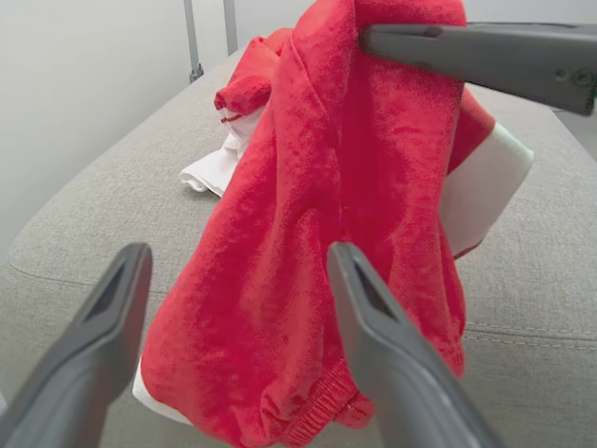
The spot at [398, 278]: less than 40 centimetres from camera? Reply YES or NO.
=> YES.
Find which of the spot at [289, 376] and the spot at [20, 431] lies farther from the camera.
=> The spot at [289, 376], by depth.
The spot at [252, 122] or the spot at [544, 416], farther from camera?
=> The spot at [252, 122] is the farther one.
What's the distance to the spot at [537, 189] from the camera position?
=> The depth is 37.5 centimetres.
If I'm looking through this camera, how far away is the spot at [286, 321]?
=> I'd say 20.1 centimetres.
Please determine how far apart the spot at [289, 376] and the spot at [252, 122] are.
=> Close to 23.4 centimetres.
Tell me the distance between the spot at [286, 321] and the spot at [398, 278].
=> I'd say 5.3 centimetres.
